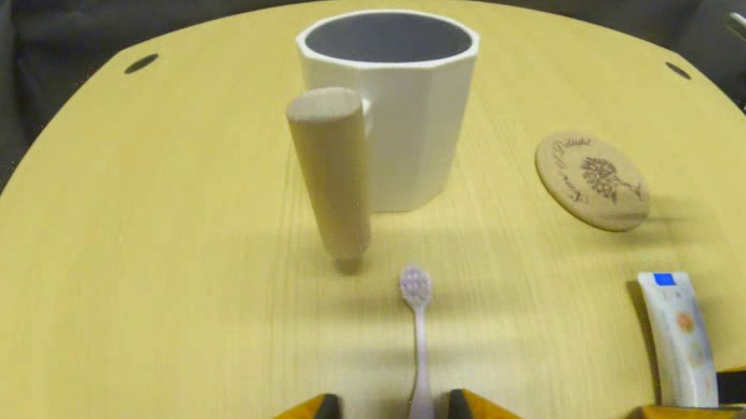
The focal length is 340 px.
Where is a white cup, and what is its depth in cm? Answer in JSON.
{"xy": [399, 107], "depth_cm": 13.1}
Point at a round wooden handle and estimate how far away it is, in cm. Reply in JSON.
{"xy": [330, 172], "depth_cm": 10.8}
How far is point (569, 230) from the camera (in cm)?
19.8
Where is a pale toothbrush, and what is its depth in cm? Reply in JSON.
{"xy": [419, 416], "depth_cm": 14.5}
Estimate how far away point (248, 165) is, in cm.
23.0
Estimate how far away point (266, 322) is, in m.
0.172
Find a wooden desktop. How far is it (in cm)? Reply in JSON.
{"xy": [139, 296], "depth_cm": 17.9}
